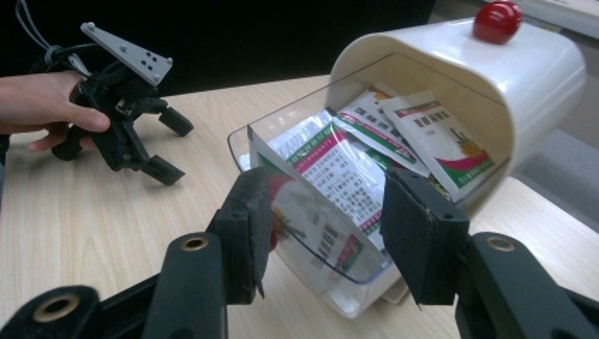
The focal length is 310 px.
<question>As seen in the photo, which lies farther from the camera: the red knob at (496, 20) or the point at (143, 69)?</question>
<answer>The point at (143, 69).</answer>
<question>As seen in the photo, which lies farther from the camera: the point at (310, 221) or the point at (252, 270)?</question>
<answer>The point at (310, 221).</answer>
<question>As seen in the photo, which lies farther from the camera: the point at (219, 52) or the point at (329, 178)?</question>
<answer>The point at (219, 52).</answer>
